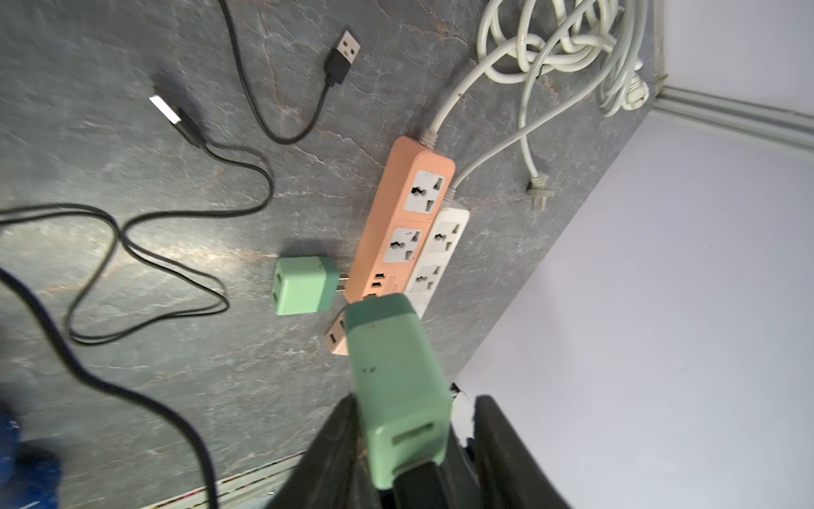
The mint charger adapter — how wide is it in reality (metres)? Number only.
0.025

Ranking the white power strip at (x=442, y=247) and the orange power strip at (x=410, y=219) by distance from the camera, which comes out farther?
white power strip

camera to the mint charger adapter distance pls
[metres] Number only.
0.080

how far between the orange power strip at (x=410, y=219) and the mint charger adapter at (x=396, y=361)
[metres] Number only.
0.176

